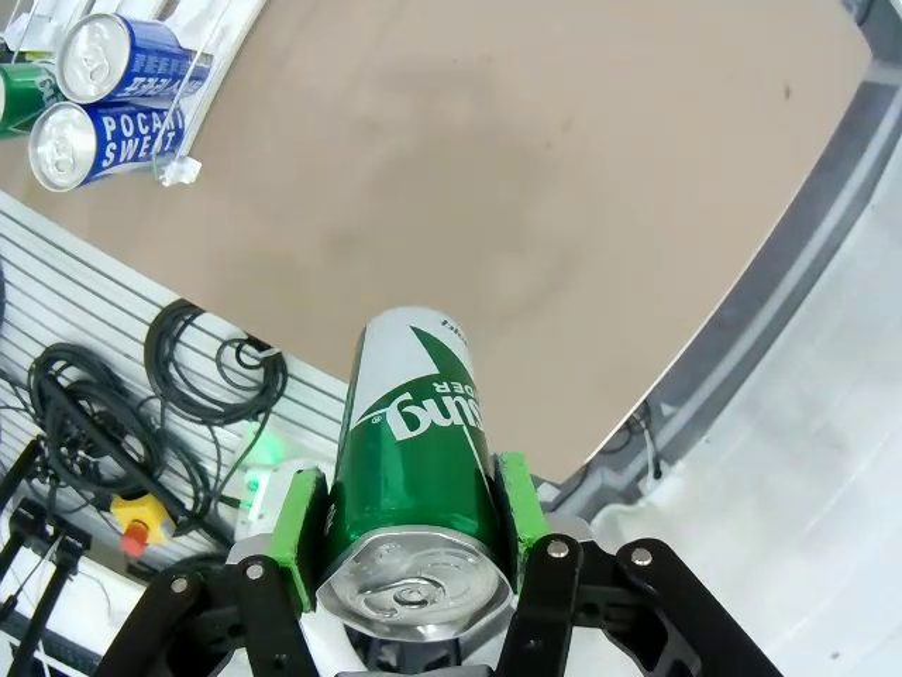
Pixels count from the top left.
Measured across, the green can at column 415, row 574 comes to 1.6 in.
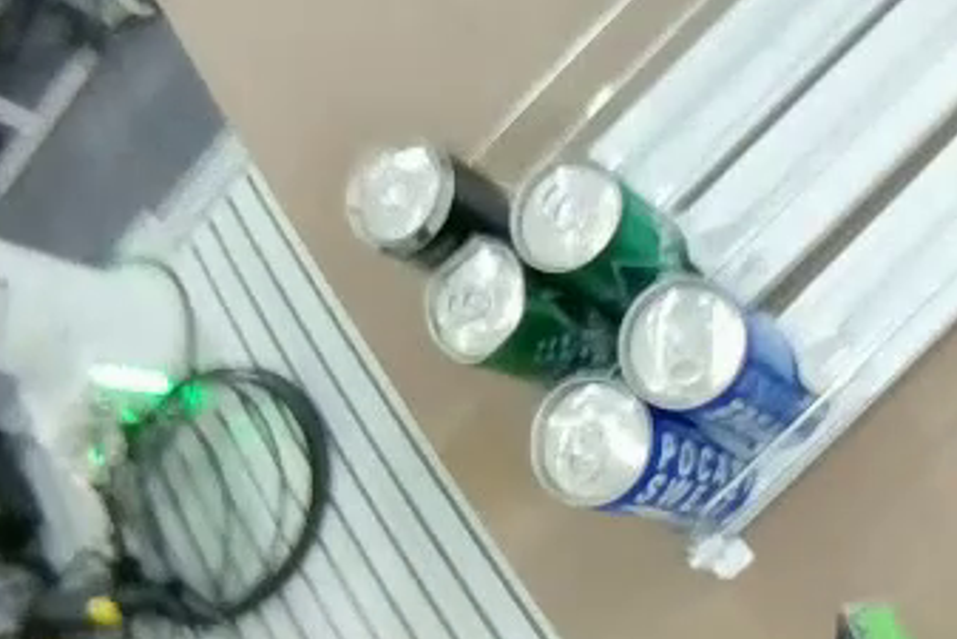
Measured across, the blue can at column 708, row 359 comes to 1.8 in.
